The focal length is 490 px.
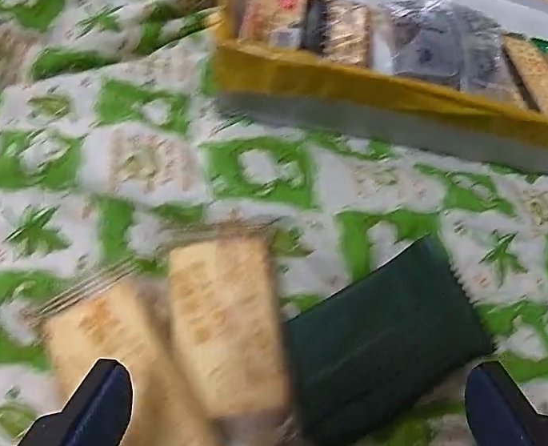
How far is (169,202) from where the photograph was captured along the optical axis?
0.18m

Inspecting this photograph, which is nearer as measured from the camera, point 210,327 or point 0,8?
point 210,327

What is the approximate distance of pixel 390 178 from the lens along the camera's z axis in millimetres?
195

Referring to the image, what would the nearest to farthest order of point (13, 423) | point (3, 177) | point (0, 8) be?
1. point (13, 423)
2. point (3, 177)
3. point (0, 8)

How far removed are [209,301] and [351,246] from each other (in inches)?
2.31

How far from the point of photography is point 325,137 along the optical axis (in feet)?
0.73

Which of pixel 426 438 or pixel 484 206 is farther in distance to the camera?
pixel 484 206

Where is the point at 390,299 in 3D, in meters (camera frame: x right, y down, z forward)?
(0.043, 0.028, 0.174)

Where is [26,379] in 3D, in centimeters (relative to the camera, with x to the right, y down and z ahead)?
(-8.2, 5.1, 14.1)

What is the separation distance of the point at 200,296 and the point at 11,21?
0.576 ft

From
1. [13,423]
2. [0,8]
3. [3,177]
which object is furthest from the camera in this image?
[0,8]

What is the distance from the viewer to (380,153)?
0.729 ft

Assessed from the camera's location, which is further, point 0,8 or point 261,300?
point 0,8

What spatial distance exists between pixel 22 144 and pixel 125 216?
2.30 inches

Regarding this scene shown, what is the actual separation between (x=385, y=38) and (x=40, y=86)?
7.07 inches

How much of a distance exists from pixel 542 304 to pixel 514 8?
0.26 metres

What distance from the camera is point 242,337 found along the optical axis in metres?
0.16

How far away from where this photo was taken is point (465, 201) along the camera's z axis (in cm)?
19.5

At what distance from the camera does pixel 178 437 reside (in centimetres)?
12.6

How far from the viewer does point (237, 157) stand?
20.3 cm

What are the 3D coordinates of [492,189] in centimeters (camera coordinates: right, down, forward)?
(10.3, -1.6, 21.5)

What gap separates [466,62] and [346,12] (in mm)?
74

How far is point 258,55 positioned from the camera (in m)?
0.19
